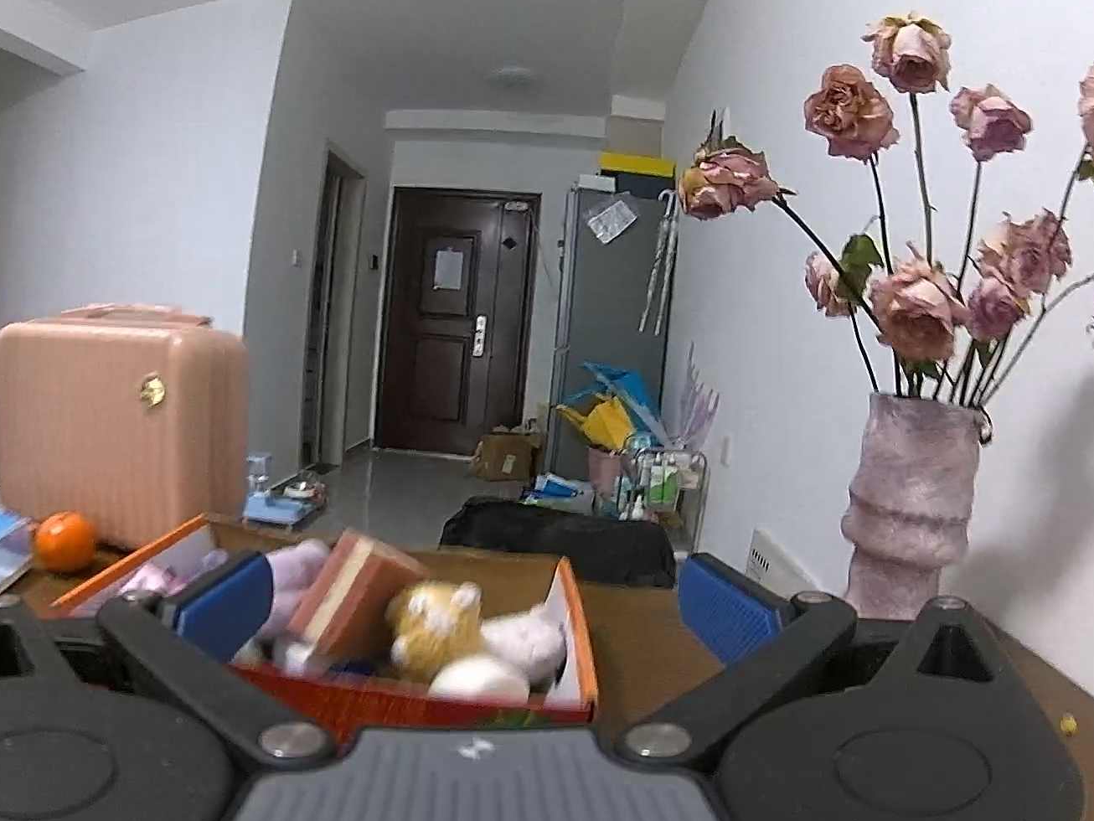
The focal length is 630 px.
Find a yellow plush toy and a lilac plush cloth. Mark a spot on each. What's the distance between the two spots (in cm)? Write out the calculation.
Yellow plush toy: pixel (436, 623), depth ≈ 34.2 cm
Lilac plush cloth: pixel (289, 581), depth ≈ 36.4 cm
Difference in the image plane ≈ 9.4 cm
Depth difference = 36.4 - 34.2 = 2.2 cm
Distance = √(difference in the image plane² + depth difference²) = √(9.4² + 2.2²) = 9.7 cm
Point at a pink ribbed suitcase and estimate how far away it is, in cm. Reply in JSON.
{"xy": [117, 426], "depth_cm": 53.6}
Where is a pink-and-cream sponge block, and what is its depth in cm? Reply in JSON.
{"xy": [360, 590], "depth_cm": 34.6}
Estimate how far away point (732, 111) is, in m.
1.857
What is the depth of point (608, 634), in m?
0.520
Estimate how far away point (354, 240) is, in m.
4.090
